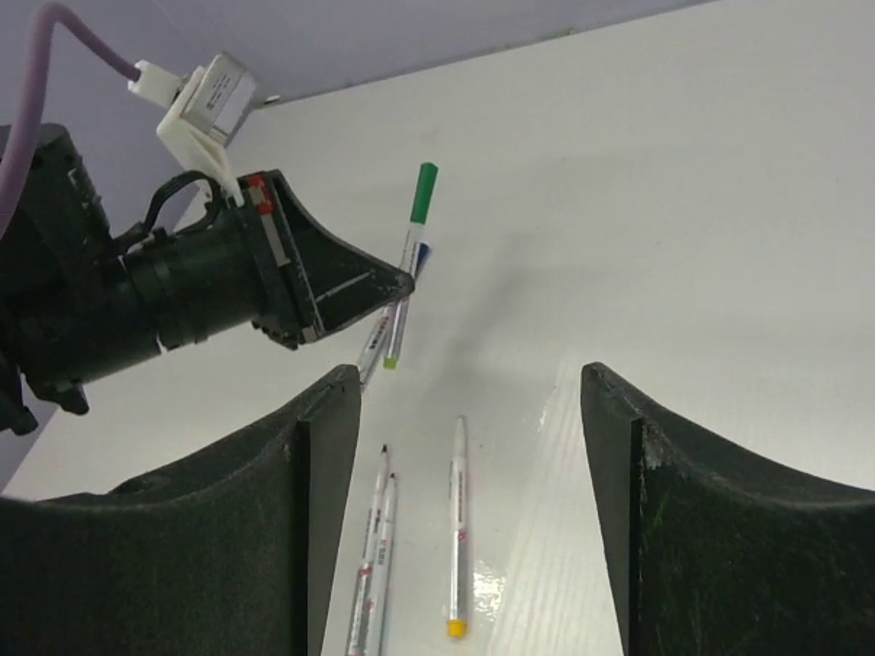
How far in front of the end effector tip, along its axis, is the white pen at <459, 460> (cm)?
7.2 centimetres
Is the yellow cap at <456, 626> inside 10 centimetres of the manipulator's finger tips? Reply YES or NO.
NO
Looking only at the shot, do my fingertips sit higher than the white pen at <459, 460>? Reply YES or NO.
YES
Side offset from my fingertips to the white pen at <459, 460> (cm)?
Left: 0.8 centimetres
